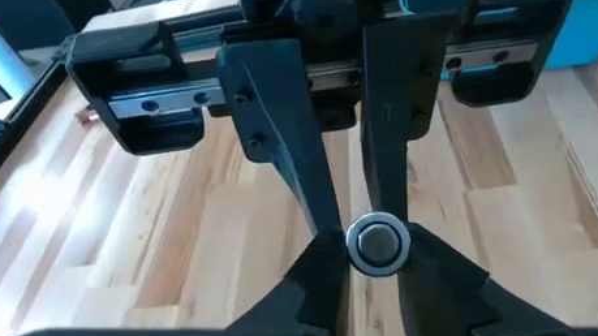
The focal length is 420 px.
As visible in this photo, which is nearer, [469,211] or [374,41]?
[374,41]

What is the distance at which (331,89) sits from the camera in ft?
0.587

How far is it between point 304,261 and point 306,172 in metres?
0.051

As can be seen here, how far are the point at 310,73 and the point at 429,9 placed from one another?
0.370 meters

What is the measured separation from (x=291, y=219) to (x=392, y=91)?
0.225m

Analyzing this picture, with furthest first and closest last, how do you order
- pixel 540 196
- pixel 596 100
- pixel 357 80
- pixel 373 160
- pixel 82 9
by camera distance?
pixel 82 9 → pixel 596 100 → pixel 540 196 → pixel 357 80 → pixel 373 160

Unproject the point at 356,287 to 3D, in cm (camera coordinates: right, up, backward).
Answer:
(4.1, -8.3, -29.2)

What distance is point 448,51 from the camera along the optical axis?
0.160 metres

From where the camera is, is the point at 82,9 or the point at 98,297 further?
the point at 82,9

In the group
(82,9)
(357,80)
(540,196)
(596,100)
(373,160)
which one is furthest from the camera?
(82,9)

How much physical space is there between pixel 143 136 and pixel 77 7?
329.3 centimetres

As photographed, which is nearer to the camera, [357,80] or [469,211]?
[357,80]

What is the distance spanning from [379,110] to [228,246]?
0.794 ft

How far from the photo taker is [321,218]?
0.414 ft

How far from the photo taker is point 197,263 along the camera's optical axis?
346 mm

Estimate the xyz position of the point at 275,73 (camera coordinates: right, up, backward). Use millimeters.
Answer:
(-7, 31, -140)

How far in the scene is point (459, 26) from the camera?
157mm

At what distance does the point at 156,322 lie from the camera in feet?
1.043

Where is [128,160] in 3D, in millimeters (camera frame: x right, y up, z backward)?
(-179, 7, -464)

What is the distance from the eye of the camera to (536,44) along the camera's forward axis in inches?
6.25

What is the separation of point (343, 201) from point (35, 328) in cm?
26.0

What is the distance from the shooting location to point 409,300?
0.086 meters

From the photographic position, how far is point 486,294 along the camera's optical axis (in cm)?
6.6
